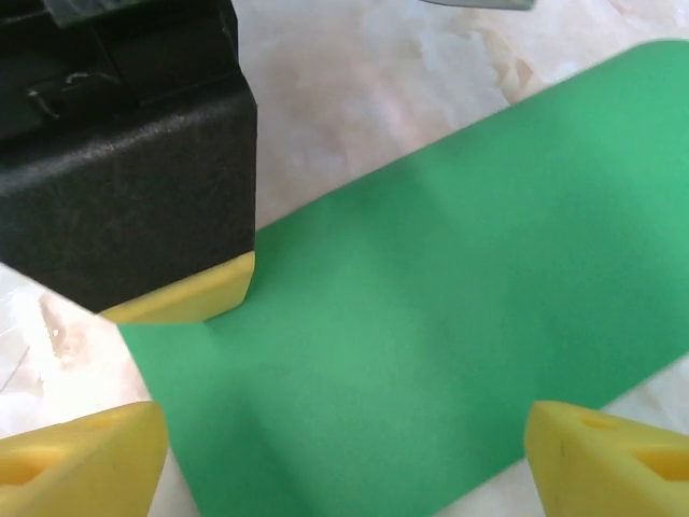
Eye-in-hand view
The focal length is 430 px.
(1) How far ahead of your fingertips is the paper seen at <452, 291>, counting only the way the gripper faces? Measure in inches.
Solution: 2.1 inches.
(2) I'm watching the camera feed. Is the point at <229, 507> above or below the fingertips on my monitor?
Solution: Below.
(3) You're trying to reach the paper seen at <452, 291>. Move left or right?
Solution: Right.
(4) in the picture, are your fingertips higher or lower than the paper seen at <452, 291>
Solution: Lower.
